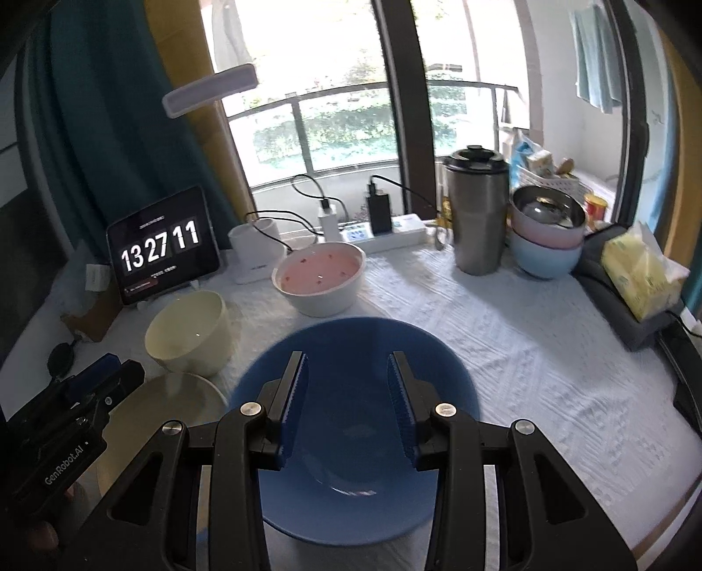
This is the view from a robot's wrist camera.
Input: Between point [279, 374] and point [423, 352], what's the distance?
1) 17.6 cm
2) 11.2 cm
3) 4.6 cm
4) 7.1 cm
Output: 2) 11.2 cm
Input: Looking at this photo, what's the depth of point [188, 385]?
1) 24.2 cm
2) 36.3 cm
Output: 1) 24.2 cm
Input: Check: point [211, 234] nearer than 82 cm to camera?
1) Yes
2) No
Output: 1) Yes
